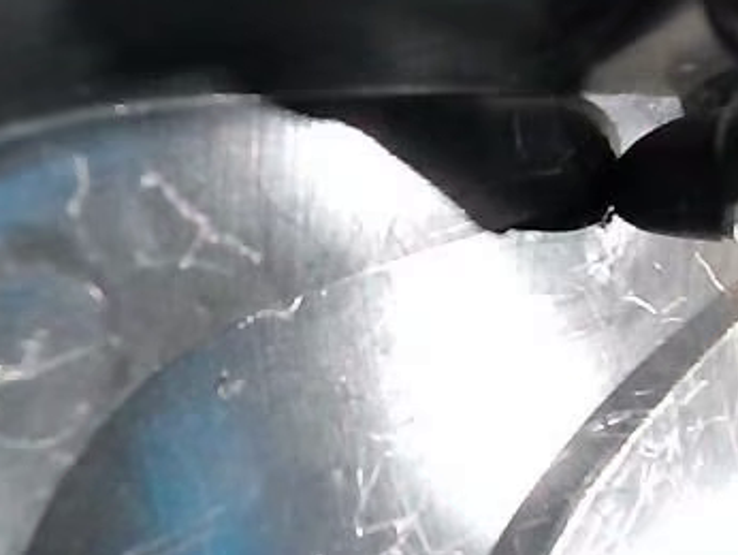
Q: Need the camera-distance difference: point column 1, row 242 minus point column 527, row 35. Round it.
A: -3cm
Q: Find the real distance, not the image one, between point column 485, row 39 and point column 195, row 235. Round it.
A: 6cm
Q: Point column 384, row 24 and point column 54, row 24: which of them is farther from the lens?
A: Point column 384, row 24
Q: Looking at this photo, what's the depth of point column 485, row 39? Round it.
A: 11cm
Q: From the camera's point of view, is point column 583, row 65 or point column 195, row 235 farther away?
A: Point column 583, row 65
